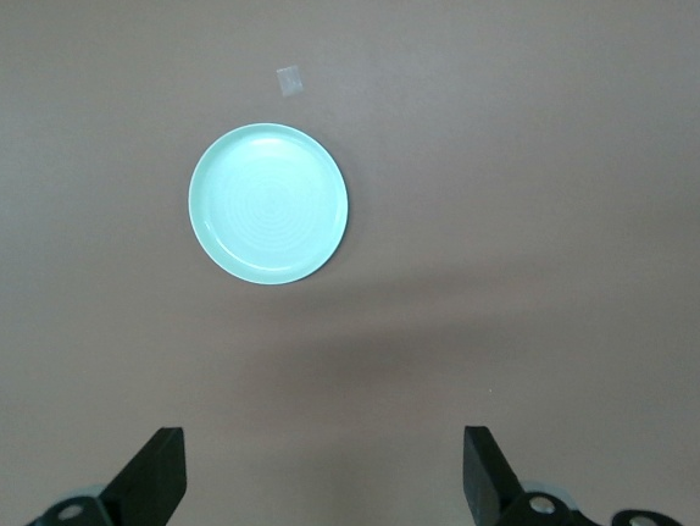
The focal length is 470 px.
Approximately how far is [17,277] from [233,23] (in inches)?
16.20

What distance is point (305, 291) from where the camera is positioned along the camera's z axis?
57.6 centimetres

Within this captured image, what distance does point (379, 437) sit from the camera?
23.84 inches

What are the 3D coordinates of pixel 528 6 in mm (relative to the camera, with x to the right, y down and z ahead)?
(193, -276, 501)

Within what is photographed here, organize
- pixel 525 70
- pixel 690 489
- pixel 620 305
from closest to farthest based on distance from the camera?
1. pixel 525 70
2. pixel 620 305
3. pixel 690 489

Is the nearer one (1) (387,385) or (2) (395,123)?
(2) (395,123)

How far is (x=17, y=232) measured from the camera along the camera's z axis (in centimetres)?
58.3

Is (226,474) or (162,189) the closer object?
(162,189)

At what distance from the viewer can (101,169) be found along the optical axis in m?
0.562

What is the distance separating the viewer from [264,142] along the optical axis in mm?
542

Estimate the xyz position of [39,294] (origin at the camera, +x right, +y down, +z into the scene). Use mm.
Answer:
(-392, 40, 596)

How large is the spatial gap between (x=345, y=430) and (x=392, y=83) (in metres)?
0.425

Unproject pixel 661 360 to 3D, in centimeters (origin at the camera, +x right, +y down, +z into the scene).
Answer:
(37.8, 11.8, 56.5)

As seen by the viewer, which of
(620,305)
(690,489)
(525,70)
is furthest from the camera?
(690,489)

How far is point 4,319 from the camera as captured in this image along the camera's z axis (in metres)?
0.605

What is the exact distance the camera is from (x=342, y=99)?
531 mm

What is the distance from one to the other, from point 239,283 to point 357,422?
9.10 inches

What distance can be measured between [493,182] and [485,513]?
46.2 centimetres

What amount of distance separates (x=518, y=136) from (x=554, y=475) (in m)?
0.428

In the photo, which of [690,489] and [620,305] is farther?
[690,489]

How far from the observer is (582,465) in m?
0.596

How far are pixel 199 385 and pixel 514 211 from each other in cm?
44.3

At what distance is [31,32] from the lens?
0.536 metres
